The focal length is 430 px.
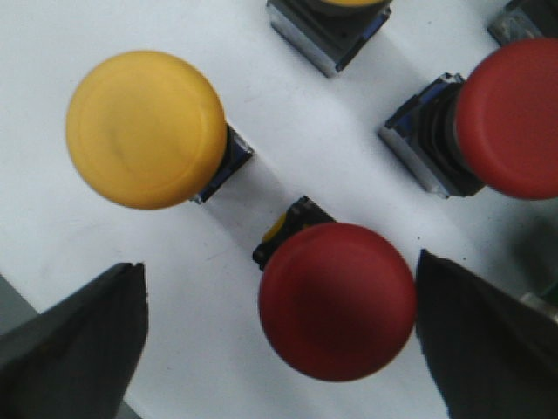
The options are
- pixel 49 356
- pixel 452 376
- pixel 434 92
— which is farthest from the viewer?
pixel 434 92

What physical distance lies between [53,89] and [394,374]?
0.594 feet

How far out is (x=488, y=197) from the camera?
0.175m

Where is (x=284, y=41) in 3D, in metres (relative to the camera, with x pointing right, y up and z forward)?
(0.002, 0.060, 0.173)

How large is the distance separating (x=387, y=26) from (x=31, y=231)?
166 millimetres

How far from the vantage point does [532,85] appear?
0.099 meters

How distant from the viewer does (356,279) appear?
0.101 meters

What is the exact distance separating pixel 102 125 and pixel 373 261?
0.233ft

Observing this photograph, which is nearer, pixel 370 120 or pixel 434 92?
pixel 434 92

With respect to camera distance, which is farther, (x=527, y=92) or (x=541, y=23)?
(x=541, y=23)

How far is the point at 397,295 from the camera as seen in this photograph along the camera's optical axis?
0.332 feet

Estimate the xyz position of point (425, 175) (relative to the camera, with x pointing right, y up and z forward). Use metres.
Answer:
(0.054, 0.005, 0.159)

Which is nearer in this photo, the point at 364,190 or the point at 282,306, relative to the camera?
the point at 282,306

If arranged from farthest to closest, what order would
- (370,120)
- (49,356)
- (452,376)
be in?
(370,120)
(452,376)
(49,356)

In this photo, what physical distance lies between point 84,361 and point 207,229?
0.317 ft

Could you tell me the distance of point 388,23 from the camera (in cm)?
17.3

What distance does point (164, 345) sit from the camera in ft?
0.581

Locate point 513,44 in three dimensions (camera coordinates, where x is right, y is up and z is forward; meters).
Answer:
(0.055, 0.034, 0.102)

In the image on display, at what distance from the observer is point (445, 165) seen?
0.446ft

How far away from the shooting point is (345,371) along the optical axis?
0.333ft

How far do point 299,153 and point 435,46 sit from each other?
0.069 metres

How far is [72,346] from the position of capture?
0.077m
